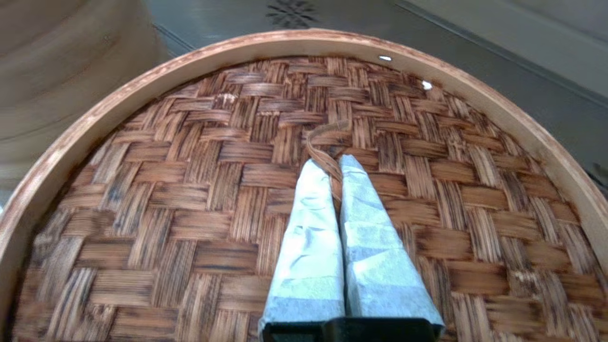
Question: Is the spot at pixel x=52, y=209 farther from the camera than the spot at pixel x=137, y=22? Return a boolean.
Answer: false

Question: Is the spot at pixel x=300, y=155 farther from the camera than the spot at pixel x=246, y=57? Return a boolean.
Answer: false

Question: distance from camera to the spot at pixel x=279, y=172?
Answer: 16.2 centimeters

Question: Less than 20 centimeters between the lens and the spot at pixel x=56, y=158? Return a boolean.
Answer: true

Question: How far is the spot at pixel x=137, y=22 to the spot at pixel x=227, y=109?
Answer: 20.8 centimeters

